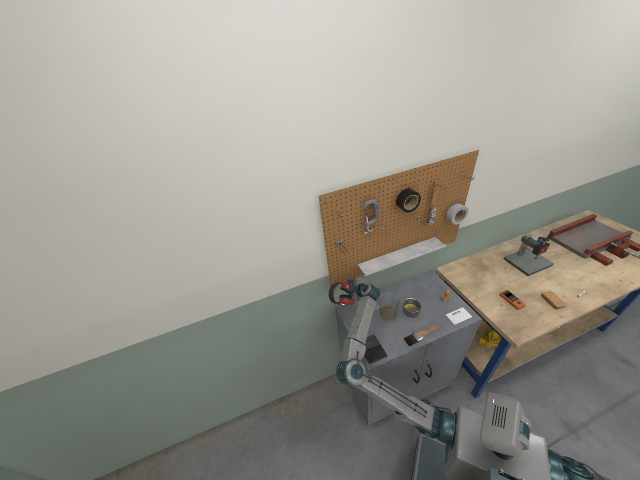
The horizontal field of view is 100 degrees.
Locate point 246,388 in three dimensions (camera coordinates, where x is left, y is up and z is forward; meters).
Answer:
(0.534, -1.078, 1.949)

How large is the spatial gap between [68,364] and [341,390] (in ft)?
5.818

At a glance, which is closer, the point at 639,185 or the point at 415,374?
the point at 415,374

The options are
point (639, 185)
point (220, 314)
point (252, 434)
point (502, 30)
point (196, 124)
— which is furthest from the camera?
point (639, 185)

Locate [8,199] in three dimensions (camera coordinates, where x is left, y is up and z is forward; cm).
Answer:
(98.3, 12.8, 84.8)

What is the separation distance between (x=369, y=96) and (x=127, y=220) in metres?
1.046

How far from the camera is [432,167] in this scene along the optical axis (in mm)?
1358

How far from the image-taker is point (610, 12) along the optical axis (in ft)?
4.059

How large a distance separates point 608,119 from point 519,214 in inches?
28.35

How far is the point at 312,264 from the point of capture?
147.7 cm

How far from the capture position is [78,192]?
0.903 metres

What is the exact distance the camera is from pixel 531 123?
57.38 inches

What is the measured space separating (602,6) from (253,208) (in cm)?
180.3

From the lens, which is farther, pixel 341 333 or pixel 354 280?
pixel 341 333

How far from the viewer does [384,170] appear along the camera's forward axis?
1292 millimetres

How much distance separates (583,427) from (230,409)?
8.179 feet

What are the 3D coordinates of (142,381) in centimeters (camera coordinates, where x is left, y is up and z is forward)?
(100.9, -80.5, 152.7)

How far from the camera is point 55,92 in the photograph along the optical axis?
750mm

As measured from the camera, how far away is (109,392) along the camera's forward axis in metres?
1.484

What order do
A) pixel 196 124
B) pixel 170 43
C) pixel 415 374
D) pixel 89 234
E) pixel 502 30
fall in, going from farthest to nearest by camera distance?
pixel 415 374 → pixel 502 30 → pixel 89 234 → pixel 196 124 → pixel 170 43

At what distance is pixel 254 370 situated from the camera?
1.856 meters

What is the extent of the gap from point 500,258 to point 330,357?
146.1 centimetres

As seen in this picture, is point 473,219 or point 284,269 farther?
point 473,219
